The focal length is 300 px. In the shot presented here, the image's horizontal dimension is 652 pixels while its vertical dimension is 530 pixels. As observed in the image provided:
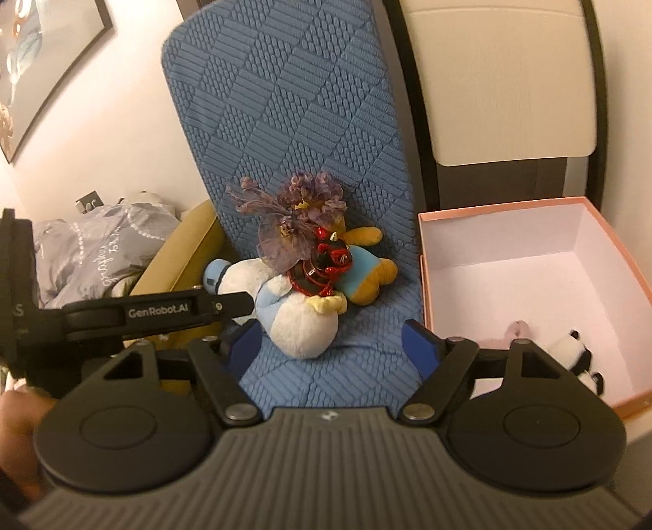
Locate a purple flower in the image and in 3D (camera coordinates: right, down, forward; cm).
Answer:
(301, 212), at (-4.3, -6.5, 40.7)

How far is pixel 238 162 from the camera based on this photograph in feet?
1.483

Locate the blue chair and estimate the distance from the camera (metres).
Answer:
[301,122], 0.394 metres

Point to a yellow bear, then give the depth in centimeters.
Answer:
[366, 273], 43.2 centimeters

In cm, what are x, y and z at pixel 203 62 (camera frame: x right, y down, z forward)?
(-20.2, -30.9, 36.6)

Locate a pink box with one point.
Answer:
[635,281]

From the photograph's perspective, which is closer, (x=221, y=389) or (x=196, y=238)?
(x=221, y=389)

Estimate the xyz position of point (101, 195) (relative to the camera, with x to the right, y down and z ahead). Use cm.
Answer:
(-98.8, -27.4, 98.7)

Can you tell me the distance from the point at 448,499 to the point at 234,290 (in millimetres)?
439

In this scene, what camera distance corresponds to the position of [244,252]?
55.1 cm

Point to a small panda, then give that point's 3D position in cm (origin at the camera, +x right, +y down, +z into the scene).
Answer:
(578, 350), at (29.3, 10.8, 25.8)

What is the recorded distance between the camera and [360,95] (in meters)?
0.349

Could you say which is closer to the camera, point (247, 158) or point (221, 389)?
point (221, 389)

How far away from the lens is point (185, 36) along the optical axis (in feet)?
1.129

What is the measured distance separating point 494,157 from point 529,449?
0.416 meters

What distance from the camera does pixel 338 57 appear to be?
0.325m

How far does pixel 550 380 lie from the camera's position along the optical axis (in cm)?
5.9

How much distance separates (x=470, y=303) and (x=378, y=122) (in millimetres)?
289

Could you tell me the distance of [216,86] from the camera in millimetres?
386

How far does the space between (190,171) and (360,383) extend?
0.798 meters

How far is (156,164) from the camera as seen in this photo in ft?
2.800

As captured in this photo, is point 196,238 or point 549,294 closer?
point 549,294
